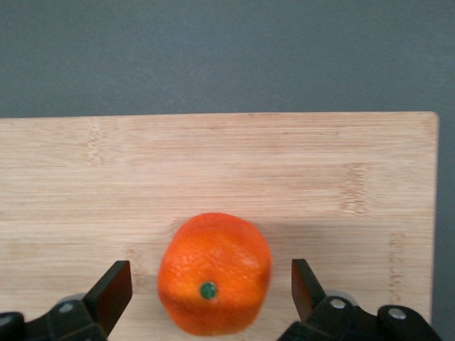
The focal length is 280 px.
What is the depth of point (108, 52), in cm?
20.2
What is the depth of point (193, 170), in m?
0.19
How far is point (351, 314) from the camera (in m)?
0.10
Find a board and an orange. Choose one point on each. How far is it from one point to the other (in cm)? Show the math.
Board: pixel (335, 187), depth ≈ 19.1 cm
Orange: pixel (215, 271), depth ≈ 14.2 cm
Difference across the image ≈ 9.1 cm
Depth difference = 19.1 − 14.2 = 4.9 cm
Straight-line distance = √(difference across the image² + depth difference²) = √(9.1² + 4.9²) = 10.3 cm
